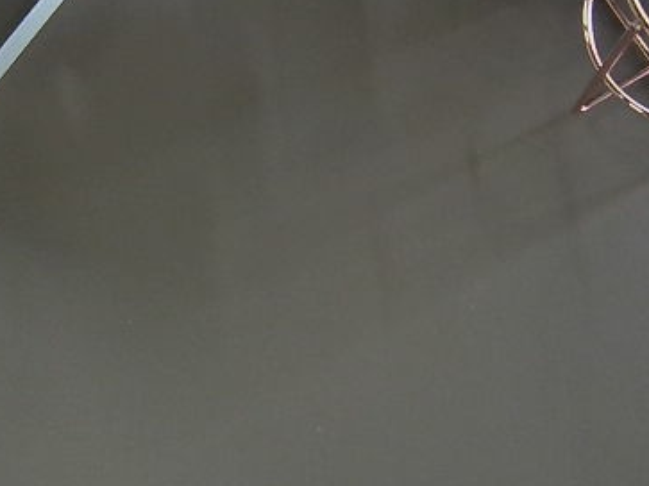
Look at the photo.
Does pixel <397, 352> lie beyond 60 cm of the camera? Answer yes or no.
No

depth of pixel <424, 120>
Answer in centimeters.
~38 cm

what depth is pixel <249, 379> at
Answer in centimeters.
~38 cm

